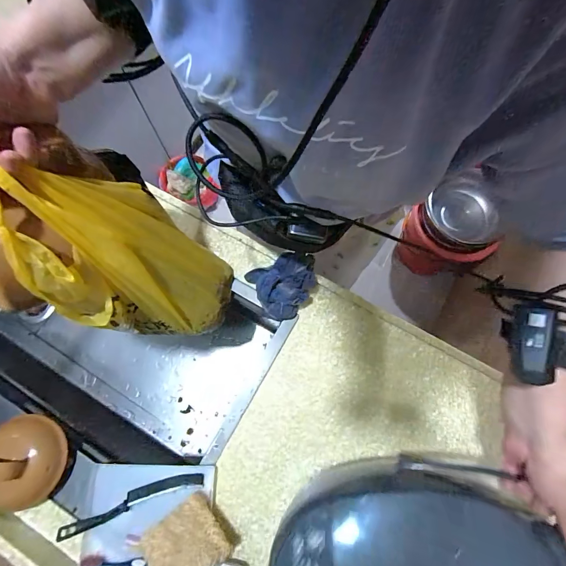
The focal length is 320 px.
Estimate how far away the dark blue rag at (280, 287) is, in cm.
58.9
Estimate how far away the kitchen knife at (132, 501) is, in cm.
50.1
